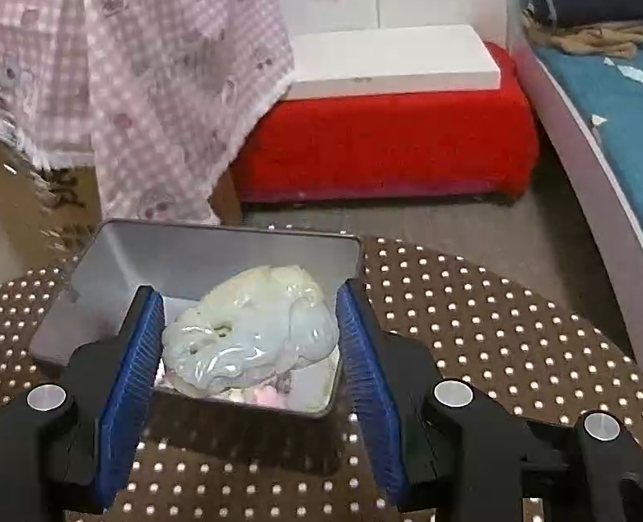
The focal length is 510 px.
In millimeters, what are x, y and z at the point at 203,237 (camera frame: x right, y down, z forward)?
(-59, -11, 252)

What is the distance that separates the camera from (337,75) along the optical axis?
1130 mm

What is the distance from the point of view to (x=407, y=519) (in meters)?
0.207

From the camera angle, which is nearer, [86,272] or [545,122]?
[86,272]

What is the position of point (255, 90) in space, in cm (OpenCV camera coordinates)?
(-14.3, -37.8, 108.1)

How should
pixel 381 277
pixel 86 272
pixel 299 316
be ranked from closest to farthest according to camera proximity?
pixel 299 316 → pixel 86 272 → pixel 381 277

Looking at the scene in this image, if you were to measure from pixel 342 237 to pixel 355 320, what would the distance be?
13.2 cm

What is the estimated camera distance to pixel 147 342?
0.102 m

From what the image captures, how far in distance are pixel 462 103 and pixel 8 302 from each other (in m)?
1.035

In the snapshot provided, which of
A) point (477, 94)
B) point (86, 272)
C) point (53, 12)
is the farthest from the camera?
point (477, 94)

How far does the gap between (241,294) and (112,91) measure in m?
0.619

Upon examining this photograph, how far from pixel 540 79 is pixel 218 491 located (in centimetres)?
117.6

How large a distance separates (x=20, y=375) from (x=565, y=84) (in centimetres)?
111.1

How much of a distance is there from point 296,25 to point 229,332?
1.374 metres

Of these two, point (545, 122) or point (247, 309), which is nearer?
point (247, 309)

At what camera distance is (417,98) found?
111.1 cm

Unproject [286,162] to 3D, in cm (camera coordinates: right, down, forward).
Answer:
(-8.4, -24.0, 123.2)

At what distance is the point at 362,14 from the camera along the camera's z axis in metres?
1.289

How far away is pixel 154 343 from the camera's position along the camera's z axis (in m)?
0.109

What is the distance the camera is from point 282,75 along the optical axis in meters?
1.129

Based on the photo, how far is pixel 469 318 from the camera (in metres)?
0.277

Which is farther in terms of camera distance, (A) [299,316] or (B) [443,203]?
(B) [443,203]

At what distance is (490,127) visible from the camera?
113.9cm
